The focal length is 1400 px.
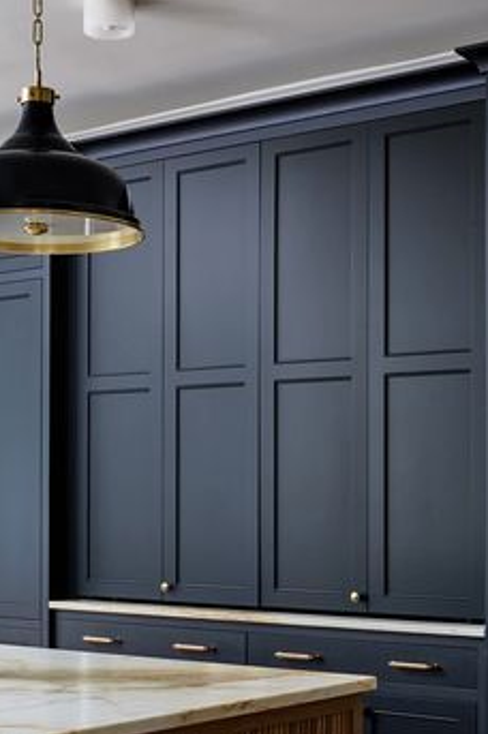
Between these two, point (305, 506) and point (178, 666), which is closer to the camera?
point (178, 666)

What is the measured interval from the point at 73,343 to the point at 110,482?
0.56m

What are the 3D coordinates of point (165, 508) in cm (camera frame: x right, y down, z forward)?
(-28, 51, 503)

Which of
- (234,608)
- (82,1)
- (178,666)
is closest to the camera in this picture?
(178,666)

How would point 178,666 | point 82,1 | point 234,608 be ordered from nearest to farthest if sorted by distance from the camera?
point 178,666 < point 82,1 < point 234,608

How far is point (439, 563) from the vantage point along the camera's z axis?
4.39m

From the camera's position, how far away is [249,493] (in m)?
4.82

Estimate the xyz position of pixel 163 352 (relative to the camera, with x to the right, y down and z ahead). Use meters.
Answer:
(-0.29, -0.05, 5.08)

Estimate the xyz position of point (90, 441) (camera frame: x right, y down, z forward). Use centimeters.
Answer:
(-58, 28, 525)

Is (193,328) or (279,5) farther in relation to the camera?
(193,328)

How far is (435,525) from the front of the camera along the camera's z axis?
14.5ft

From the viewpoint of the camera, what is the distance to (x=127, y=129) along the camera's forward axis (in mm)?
5186

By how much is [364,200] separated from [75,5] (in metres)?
1.15

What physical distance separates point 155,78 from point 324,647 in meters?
1.96

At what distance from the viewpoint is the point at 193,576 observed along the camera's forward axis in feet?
16.2

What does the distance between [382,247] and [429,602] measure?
1.15 meters

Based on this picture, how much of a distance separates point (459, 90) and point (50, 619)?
2.39m

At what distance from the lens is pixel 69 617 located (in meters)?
5.15

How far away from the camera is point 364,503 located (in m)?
4.55

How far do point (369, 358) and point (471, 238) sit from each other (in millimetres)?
497

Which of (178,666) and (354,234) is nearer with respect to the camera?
(178,666)

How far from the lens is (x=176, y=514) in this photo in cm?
500

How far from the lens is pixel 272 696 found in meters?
2.57
